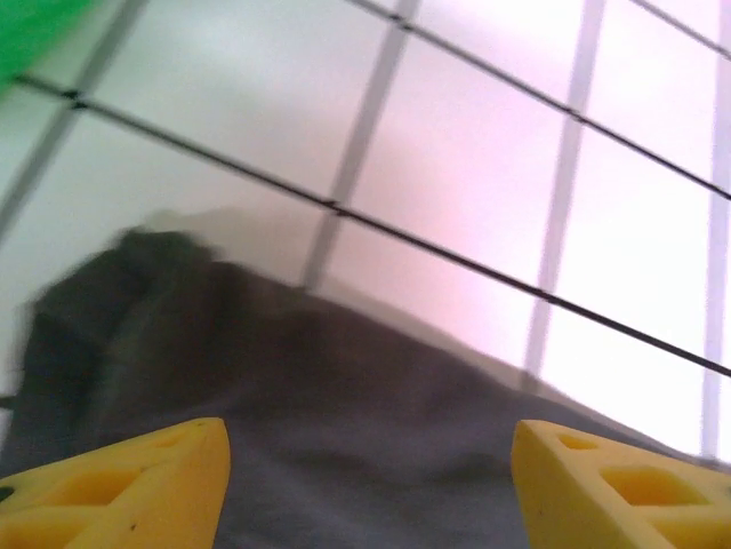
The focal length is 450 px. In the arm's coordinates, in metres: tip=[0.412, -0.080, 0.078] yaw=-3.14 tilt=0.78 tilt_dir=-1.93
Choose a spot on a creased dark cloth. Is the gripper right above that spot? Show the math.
Creased dark cloth: pixel (371, 439)
Where the gripper would land: (306, 424)
Offset right in the picture ≈ 0.024 m
Offset up in the picture ≈ -0.006 m
Picture right, in the arm's axes = (cos(yaw), sin(yaw)) = (cos(-3.14), sin(-3.14)) = (-1.000, -0.002)
Picture up, in the arm's axes = (-sin(yaw), cos(yaw)) = (0.002, -1.000)
Move = offset right · picture right + offset up · picture up = 0.024 · (-1.000, -0.002) + (-0.006) · (0.002, -1.000) = (-0.024, 0.006) m
Target = tip + move = (0.412, -0.080) + (-0.024, 0.006) = (0.388, -0.074) m
Distance to move = √((-0.024)² + 0.006²) = 0.025 m
Lined up (within 0.02 m)? 0.025 ≥ 0.02, so no
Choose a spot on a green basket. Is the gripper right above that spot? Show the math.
Green basket: pixel (31, 23)
Where the gripper would land: (306, 424)
Offset right in the picture ≈ -0.097 m
Offset up in the picture ≈ 0.126 m
Picture right, in the arm's axes = (cos(yaw), sin(yaw)) = (cos(-3.14), sin(-3.14)) = (-1.000, -0.002)
Picture up, in the arm's axes = (-sin(yaw), cos(yaw)) = (0.002, -1.000)
Move = offset right · picture right + offset up · picture up = -0.097 · (-1.000, -0.002) + 0.126 · (0.002, -1.000) = (0.097, -0.126) m
Target = tip + move = (0.412, -0.080) + (0.097, -0.126) = (0.509, -0.206) m
Distance to move = √(0.097² + (-0.126)²) = 0.159 m
Lined up (within 0.02 m)? 0.159 ≥ 0.02, so no
